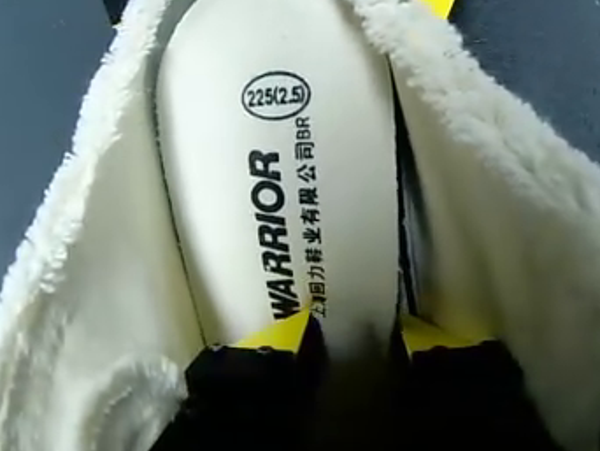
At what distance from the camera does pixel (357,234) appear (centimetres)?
Estimated at 9.0 centimetres.
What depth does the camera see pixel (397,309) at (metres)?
I'd say 0.095 metres.
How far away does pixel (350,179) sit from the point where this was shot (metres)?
Looks like 0.086 metres.
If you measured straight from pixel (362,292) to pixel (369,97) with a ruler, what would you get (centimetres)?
Close to 4.9 centimetres.
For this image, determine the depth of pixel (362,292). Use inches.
Its depth is about 3.7 inches.
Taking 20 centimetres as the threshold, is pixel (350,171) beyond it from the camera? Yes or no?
No
